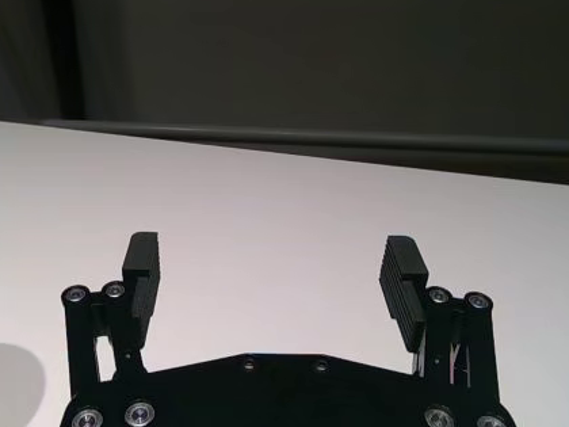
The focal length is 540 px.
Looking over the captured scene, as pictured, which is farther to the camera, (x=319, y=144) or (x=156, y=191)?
(x=319, y=144)

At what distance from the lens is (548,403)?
266 millimetres

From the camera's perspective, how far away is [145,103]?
958 mm

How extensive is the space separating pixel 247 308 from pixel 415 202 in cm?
16.9

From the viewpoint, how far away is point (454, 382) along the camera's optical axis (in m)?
0.138

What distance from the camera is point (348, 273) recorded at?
338 millimetres

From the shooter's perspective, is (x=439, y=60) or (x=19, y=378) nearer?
(x=19, y=378)

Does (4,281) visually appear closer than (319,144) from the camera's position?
Yes

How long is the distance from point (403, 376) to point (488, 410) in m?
0.017

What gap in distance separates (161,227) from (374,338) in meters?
0.163

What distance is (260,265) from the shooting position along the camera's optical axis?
1.116 ft

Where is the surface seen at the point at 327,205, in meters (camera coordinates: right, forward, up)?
(0.031, 0.402, 0.006)

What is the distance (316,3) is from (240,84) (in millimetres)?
189

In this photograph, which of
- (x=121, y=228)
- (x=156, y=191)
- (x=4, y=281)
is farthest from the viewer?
(x=156, y=191)

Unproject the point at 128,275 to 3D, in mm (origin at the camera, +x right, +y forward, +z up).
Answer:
(-44, 148, -17)

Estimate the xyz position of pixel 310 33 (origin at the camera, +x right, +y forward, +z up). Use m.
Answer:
(0.043, 0.876, 0.299)

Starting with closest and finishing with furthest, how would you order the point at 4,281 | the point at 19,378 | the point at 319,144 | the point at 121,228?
the point at 19,378 < the point at 4,281 < the point at 121,228 < the point at 319,144

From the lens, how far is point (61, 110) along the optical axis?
0.995m

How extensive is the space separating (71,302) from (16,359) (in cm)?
16.1

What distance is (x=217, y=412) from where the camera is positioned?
10.6 centimetres

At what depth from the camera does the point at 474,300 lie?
14.8 centimetres

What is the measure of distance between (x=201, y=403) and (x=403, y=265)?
0.076 metres

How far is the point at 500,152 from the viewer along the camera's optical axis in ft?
2.615
